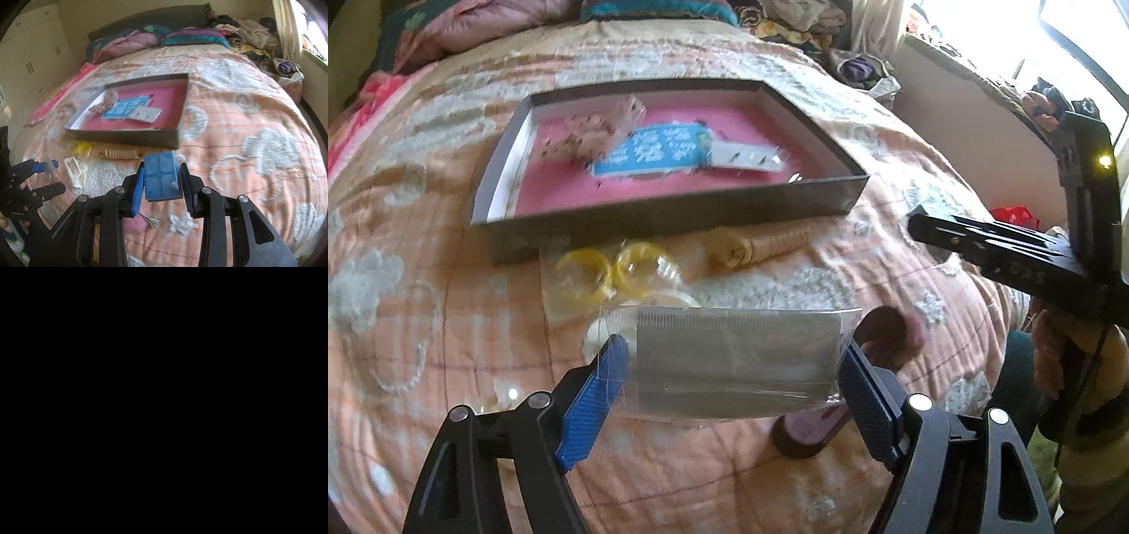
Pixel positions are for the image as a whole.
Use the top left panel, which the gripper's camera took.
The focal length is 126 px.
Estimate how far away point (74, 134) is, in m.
0.246
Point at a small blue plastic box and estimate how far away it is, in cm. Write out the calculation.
Location: (161, 178)
Endpoints: (144, 178), (178, 174)
Size in pixels = √((178 - 144)² + (178 - 174)²) = 34 px
True size ≈ 2.9 cm
Distance from the camera = focal length · true size / size in pixels = 126 · 2.9 / 34 = 10.7 cm
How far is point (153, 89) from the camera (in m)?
0.353
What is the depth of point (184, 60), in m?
0.541
